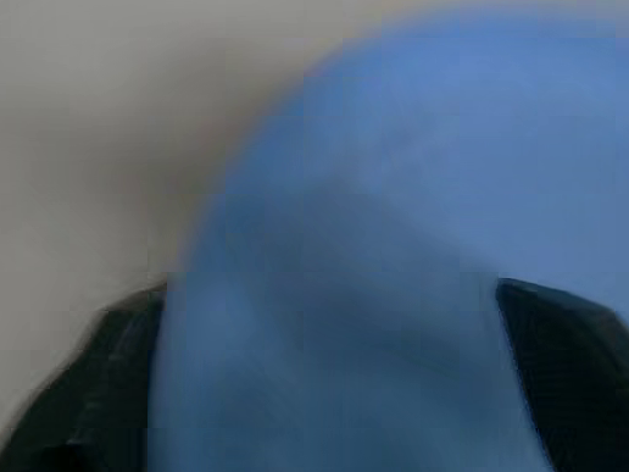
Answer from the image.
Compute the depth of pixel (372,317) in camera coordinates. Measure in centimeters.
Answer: 10.1
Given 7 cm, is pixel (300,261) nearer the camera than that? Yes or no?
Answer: No.
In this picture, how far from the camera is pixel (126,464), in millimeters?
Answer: 66
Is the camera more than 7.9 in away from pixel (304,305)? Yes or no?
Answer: No.
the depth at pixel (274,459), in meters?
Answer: 0.085
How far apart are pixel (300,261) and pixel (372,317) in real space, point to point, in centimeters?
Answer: 1.9
